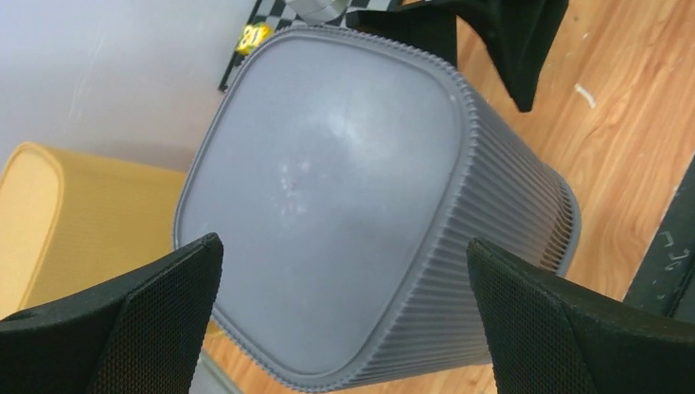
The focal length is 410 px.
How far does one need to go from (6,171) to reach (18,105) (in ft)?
0.34

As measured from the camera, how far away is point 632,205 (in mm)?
402

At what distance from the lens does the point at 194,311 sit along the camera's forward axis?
0.12m

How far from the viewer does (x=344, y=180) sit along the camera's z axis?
216 millimetres

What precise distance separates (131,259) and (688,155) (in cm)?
59.9

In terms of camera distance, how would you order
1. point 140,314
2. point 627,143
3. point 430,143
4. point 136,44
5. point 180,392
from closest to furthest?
1. point 140,314
2. point 180,392
3. point 430,143
4. point 627,143
5. point 136,44

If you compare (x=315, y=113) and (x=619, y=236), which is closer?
(x=315, y=113)

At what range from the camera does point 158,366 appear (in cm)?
9.9

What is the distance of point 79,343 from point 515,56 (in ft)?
0.92

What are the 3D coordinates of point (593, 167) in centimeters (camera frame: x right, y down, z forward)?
(25.8, -3.1, 42.7)

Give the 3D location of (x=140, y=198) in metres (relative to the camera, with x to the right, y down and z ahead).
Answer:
(-0.259, 0.002, 0.508)

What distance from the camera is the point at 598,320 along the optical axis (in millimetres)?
74

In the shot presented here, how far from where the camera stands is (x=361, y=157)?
0.21 meters

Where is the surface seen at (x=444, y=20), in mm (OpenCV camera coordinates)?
(80, -146, 334)

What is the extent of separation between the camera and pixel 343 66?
0.23m

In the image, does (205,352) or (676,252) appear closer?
(676,252)

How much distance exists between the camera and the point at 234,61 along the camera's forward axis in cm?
76.1

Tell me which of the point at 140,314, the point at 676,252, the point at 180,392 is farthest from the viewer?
the point at 676,252

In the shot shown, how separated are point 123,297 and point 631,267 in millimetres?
448

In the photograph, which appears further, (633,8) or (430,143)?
(633,8)

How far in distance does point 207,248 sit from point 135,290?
0.136 feet

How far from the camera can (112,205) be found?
470 millimetres

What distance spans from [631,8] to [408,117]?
39.9cm
